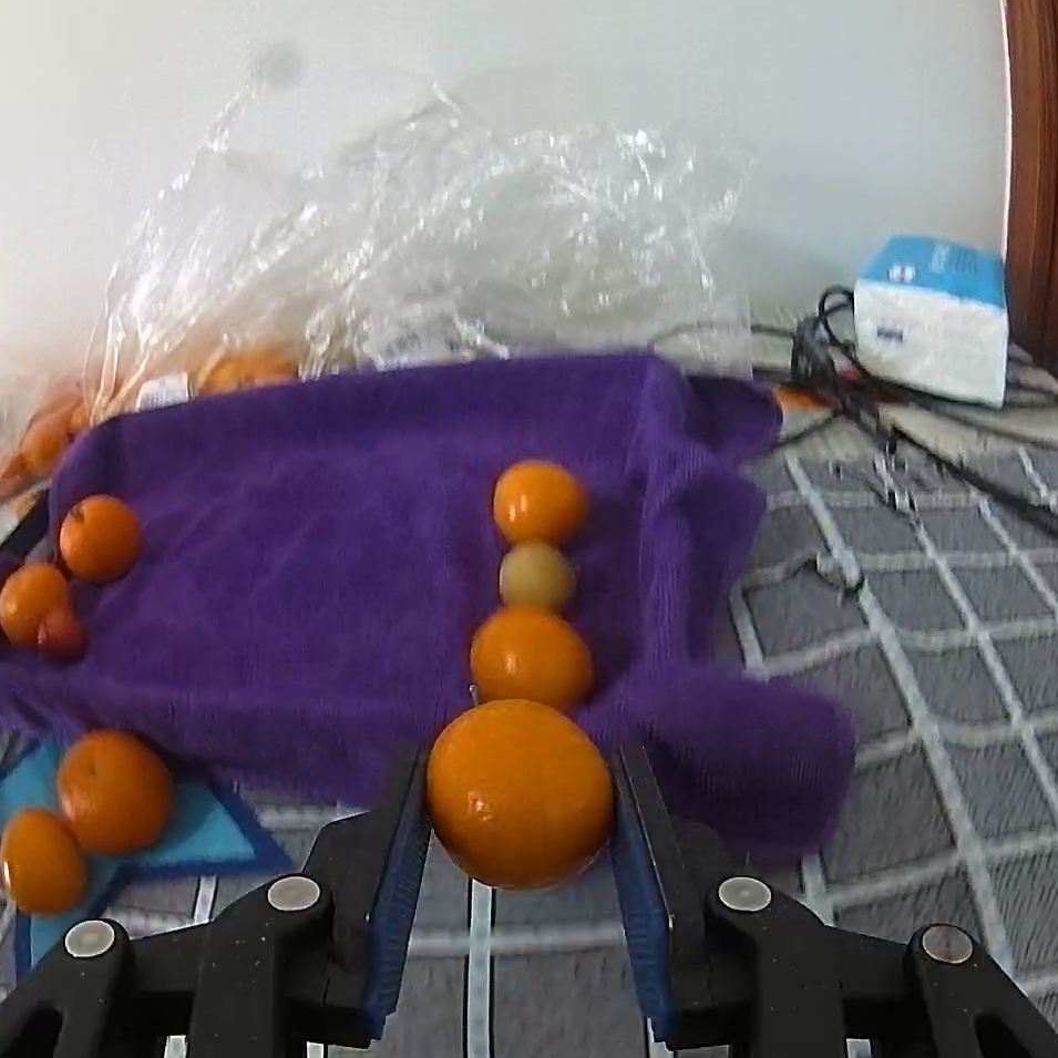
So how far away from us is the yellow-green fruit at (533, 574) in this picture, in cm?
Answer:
22.1 centimetres
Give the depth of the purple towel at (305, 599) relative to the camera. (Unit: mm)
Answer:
255 millimetres
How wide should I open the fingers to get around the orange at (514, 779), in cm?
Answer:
2.9 centimetres
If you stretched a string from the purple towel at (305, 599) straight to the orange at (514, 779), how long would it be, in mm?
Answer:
176 millimetres
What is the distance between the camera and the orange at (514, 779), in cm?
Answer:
10.2 centimetres
